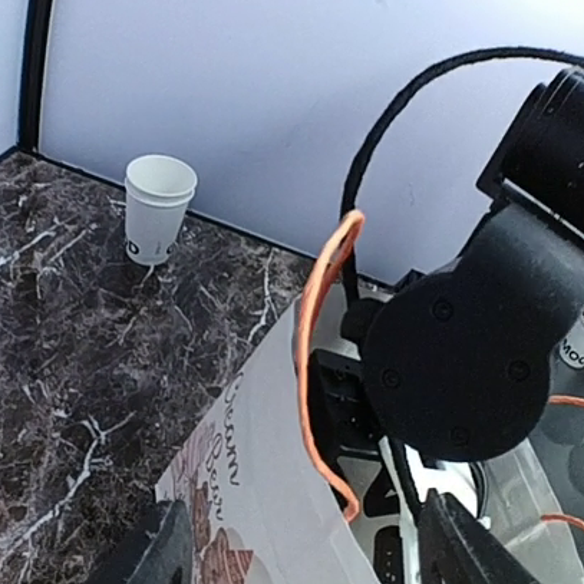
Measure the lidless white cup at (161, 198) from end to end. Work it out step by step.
True span ≈ 14.1 cm
Opposite edges: (161, 155), (161, 263)
Span in the image = 263 − 155 = 108 px
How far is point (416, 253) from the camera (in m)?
0.813
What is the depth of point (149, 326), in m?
0.563
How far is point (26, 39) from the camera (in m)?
0.668
